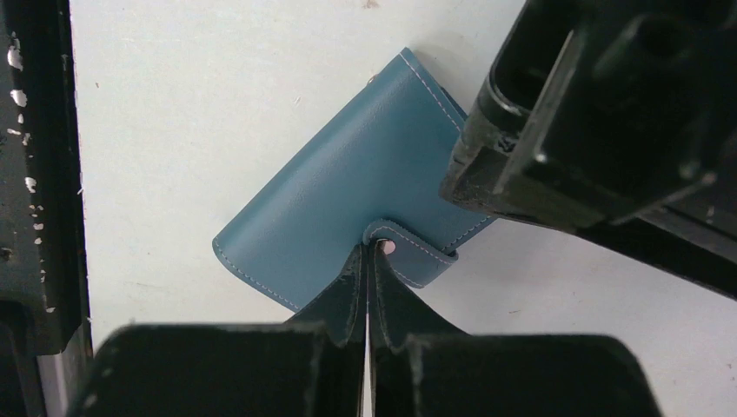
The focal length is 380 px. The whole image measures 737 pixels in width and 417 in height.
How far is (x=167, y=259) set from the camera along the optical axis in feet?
0.54

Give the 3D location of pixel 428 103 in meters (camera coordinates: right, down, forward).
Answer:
(0.018, -0.034, 0.123)

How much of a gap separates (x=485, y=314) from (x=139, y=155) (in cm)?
18.0

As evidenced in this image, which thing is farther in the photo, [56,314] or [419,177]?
[56,314]

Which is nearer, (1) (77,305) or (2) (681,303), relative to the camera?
(1) (77,305)

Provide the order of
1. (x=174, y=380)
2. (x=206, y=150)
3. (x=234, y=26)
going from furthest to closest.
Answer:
(x=206, y=150) → (x=234, y=26) → (x=174, y=380)

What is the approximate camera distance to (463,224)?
0.490 ft

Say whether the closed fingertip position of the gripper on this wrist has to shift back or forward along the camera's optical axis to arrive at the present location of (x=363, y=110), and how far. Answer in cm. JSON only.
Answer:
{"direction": "back", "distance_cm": 2.5}

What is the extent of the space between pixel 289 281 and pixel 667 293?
0.692 feet

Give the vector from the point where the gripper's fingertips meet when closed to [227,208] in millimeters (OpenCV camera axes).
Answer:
(-58, -17, 5)

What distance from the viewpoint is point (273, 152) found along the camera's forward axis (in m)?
0.14

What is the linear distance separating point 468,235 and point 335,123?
0.07 m

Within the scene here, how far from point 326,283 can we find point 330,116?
0.07 meters

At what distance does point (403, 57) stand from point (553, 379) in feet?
0.36

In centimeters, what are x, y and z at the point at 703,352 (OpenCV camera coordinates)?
(22.2, 9.6, 24.8)

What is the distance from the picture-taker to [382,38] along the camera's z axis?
0.413ft

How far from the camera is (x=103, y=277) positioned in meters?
0.17

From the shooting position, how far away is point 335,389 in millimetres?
46

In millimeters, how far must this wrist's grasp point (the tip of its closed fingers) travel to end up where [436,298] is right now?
64

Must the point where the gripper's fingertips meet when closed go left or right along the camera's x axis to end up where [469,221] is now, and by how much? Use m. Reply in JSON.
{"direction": "right", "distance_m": 0.041}

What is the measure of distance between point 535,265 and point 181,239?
0.17 meters

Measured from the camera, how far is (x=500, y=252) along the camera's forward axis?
7.14 inches

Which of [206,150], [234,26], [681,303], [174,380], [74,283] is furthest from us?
[681,303]

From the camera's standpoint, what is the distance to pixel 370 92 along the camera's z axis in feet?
0.41

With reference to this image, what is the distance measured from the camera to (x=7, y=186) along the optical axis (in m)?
0.14

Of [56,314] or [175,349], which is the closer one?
[175,349]

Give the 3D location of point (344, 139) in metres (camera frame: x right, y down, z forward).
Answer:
(-0.009, -0.024, 0.129)
